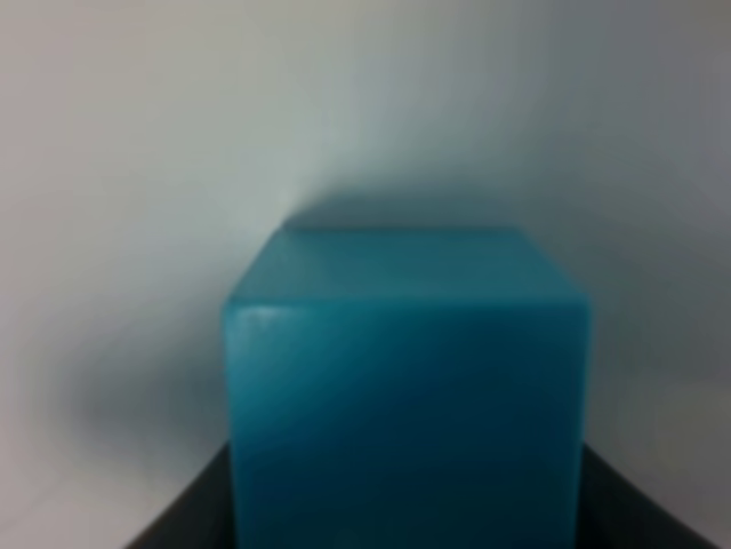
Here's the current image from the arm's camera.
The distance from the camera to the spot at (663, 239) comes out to 11.2 cm.
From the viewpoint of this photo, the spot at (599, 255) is 11.4 cm away.
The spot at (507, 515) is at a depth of 9.6 cm.
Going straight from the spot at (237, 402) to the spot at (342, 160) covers 4.4 cm.
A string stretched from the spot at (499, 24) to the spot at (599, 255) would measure 4.0 cm.
